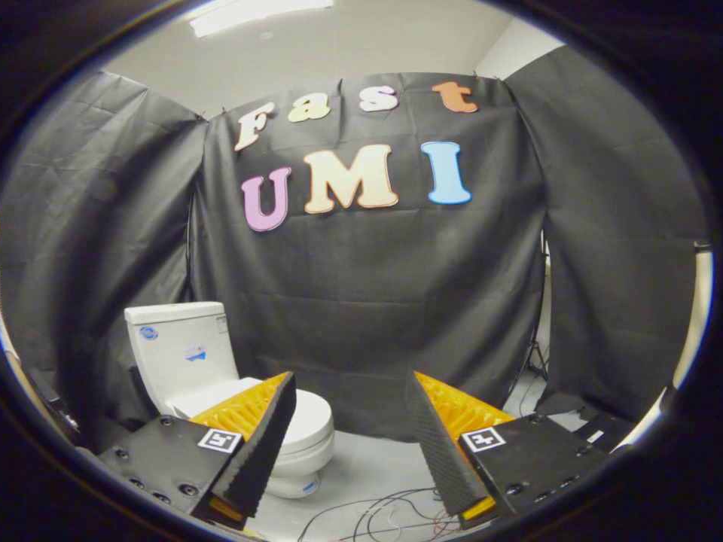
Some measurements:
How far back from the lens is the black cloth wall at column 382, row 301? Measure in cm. About 83.7 cm
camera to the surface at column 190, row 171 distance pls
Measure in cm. About 99.1 cm
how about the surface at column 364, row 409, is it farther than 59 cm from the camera Yep
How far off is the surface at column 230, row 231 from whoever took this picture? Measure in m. About 1.041 m
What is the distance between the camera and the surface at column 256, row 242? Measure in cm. About 101.1 cm
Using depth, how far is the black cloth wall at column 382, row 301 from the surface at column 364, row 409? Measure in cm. About 52.7 cm
